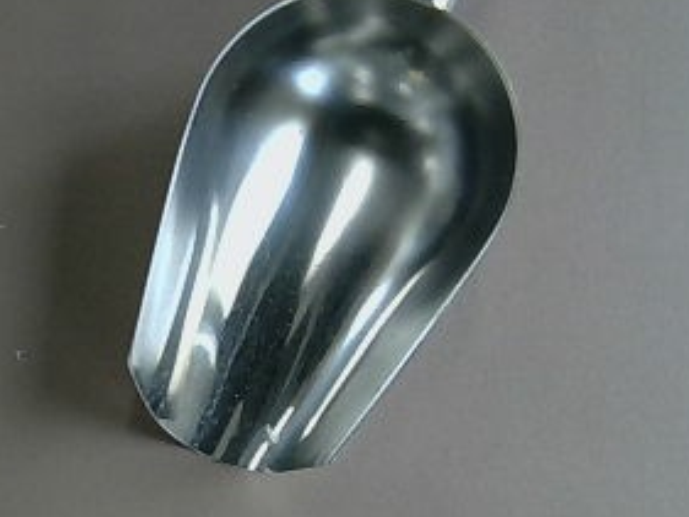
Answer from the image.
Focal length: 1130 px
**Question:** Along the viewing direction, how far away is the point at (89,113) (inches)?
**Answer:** 14.8

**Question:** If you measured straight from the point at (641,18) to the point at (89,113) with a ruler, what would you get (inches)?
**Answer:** 7.5

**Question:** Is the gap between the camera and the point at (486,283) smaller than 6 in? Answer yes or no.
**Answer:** No

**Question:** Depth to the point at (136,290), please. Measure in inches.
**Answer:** 14.3

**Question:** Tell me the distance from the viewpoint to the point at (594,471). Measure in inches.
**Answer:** 14.8

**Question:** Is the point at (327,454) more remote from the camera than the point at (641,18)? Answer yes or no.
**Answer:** No

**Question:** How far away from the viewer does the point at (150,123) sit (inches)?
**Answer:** 14.9

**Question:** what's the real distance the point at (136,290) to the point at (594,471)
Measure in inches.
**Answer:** 6.3

